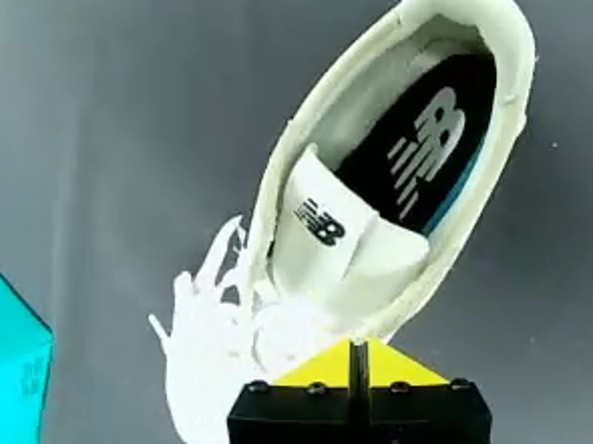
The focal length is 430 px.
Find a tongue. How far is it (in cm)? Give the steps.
Pixel: (338, 258)
Opposite edges: (282, 207), (391, 298)
Apparent size = √((391 - 282)² + (298 - 207)²) = 142 px
Physical size ≈ 4.8 cm
Distance from the camera = focal length · physical size / apparent size = 430 · 4.8 / 142 = 14.5 cm
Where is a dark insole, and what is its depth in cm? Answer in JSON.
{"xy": [407, 169], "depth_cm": 19.2}
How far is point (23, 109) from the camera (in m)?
0.266
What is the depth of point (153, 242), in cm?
25.3
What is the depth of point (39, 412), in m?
0.269
